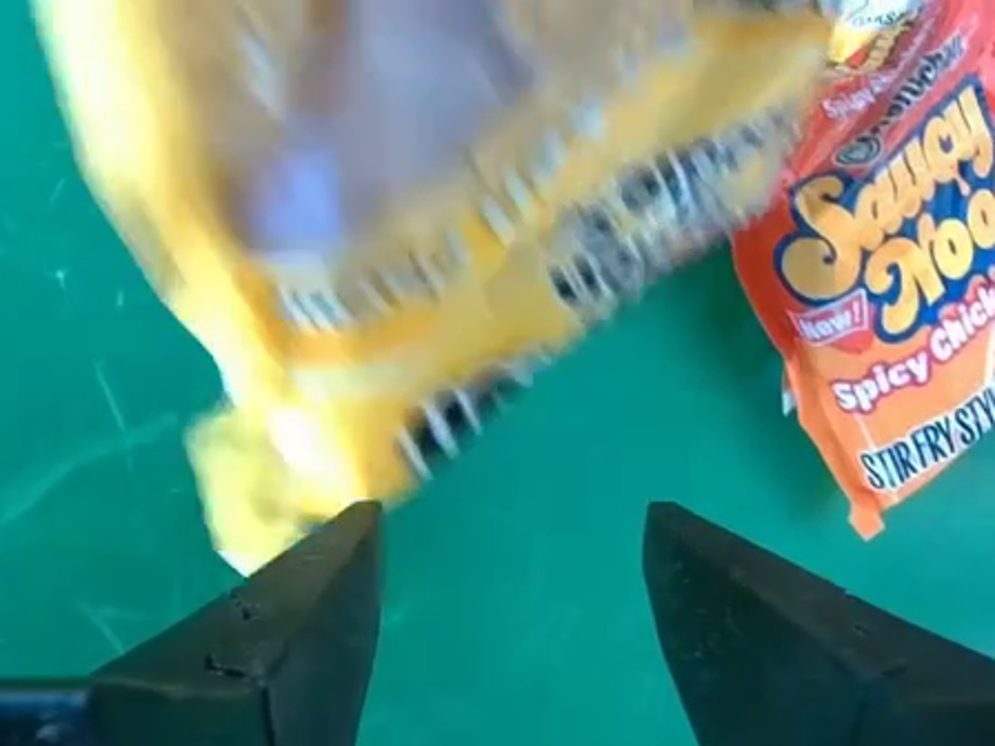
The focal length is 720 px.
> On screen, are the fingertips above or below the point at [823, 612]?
Above
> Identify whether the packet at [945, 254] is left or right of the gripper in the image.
Right
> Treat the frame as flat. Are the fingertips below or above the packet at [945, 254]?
Below
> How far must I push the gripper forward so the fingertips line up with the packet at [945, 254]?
About 8.7 centimetres
